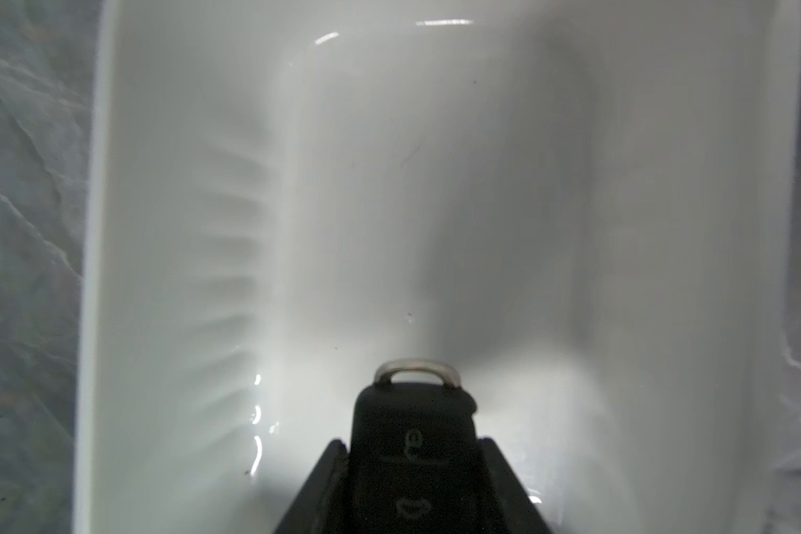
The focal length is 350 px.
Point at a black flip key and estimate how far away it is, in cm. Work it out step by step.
Position in the image: (411, 531)
Edges: (349, 470), (477, 470)
Size in pixels = 477 − 349 = 128 px
Actual size ≈ 2.8 cm
Depth = focal length × actual size / size in pixels = 350 × 2.8 / 128 = 7.7 cm
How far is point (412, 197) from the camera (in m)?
0.148
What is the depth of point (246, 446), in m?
0.167
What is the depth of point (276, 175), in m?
0.161
